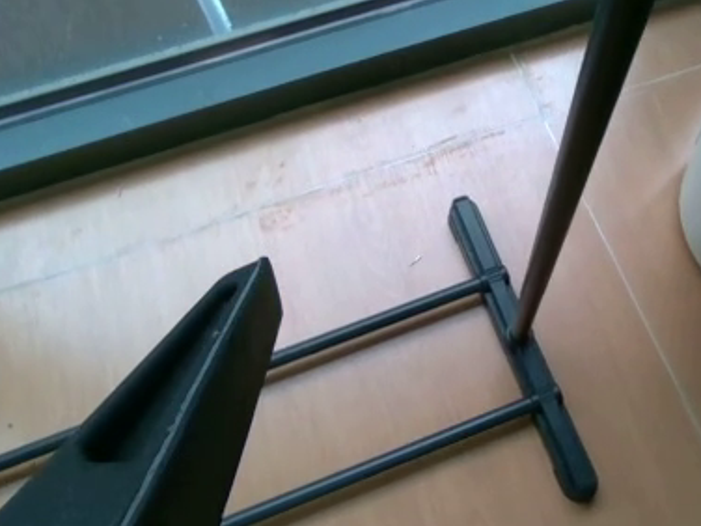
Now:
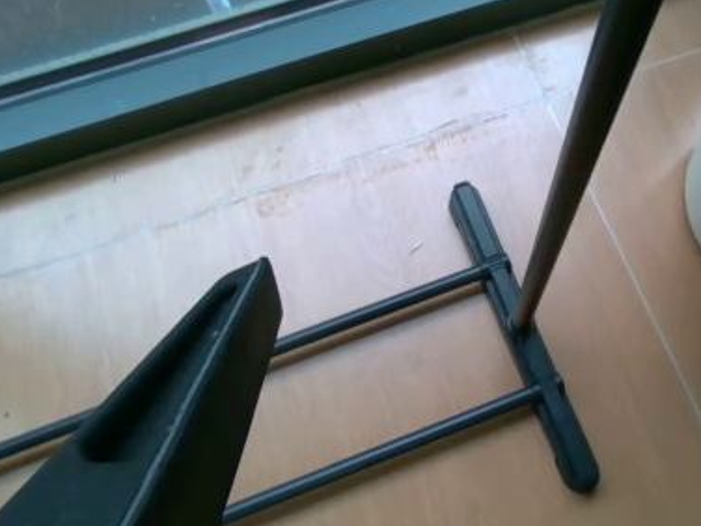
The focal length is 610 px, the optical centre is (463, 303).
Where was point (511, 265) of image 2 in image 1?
[509, 277]
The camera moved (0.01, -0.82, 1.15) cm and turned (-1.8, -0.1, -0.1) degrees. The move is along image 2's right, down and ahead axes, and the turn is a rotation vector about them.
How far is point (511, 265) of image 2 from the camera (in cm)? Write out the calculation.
Same point in image 1: (509, 277)
Lens distortion: small
Without the rotation = (509, 277) rotated by (1.8, 0.1, 0.1) degrees = (510, 258)
Shift in y = 258 - 265 = -7 px, too small to triangulate
Estimated depth ≈ 76.2 cm
